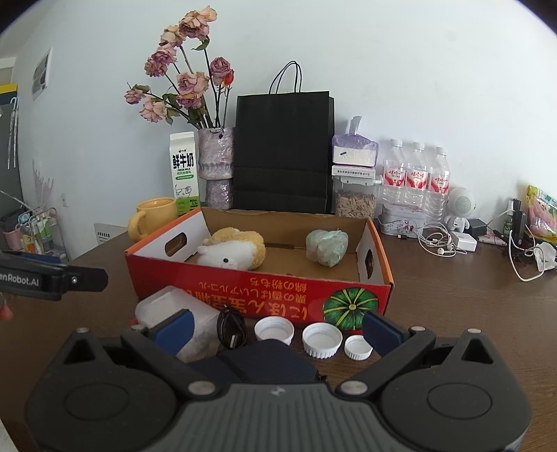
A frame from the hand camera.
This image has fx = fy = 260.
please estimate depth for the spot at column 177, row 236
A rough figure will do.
43 centimeters
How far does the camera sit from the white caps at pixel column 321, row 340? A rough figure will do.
25 centimeters
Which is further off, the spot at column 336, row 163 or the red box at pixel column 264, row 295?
The spot at column 336, row 163
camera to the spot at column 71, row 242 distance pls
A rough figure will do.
135 centimeters
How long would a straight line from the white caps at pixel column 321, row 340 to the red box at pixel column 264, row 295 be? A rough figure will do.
8 centimeters
